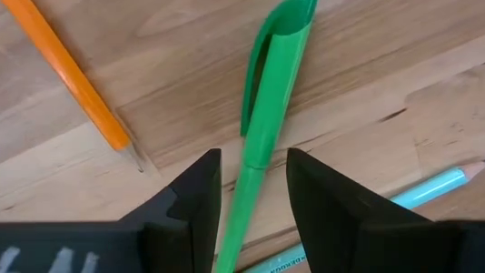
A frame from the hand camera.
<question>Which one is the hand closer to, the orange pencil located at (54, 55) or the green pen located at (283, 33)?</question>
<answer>The green pen.</answer>
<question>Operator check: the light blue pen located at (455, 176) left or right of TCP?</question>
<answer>Right.</answer>
